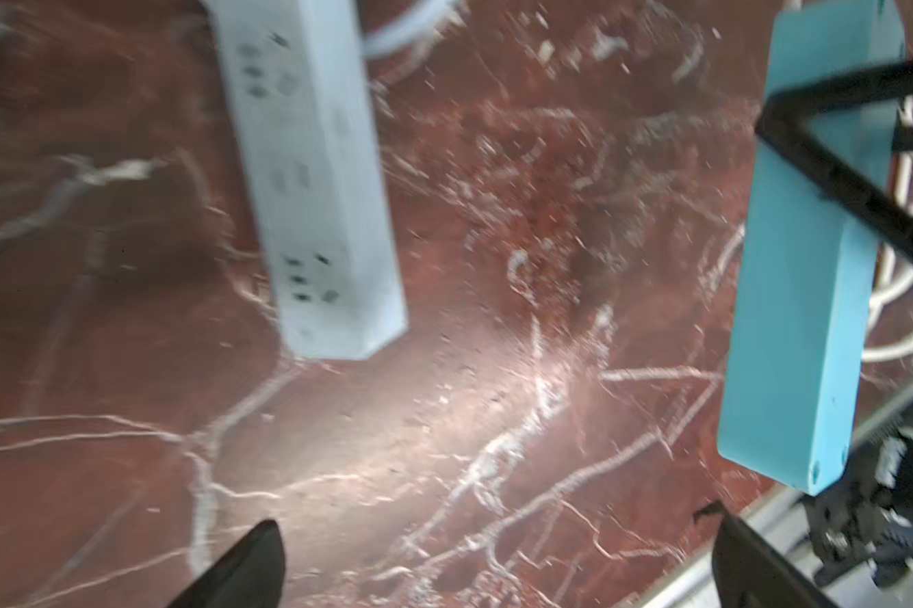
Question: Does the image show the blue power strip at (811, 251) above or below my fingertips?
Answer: above

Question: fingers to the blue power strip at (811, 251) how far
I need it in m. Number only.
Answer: 0.132

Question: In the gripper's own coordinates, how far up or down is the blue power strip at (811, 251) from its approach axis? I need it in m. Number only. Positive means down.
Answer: -0.026

